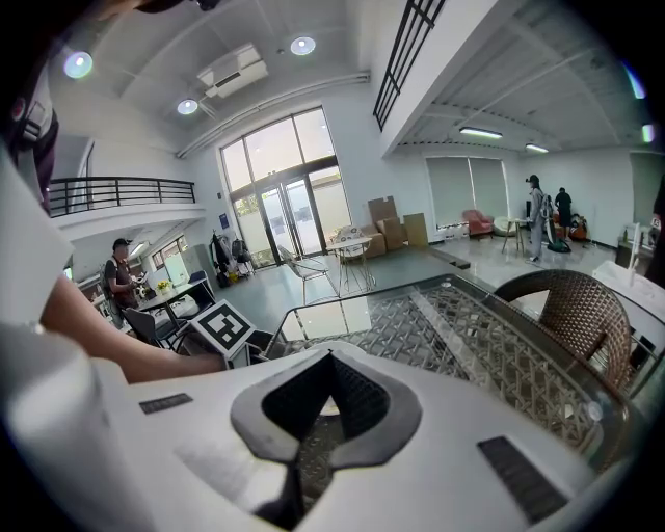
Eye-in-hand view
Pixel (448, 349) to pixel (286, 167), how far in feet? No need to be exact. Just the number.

16

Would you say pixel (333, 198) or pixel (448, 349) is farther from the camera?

pixel (333, 198)

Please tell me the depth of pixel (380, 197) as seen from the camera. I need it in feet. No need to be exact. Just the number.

12

